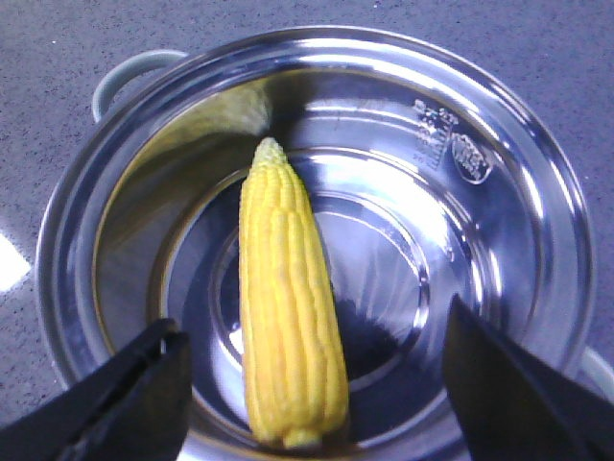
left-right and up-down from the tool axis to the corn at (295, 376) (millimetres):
left: 7 / down: 65
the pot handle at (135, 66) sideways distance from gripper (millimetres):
left: 102
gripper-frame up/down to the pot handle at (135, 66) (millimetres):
up: 57
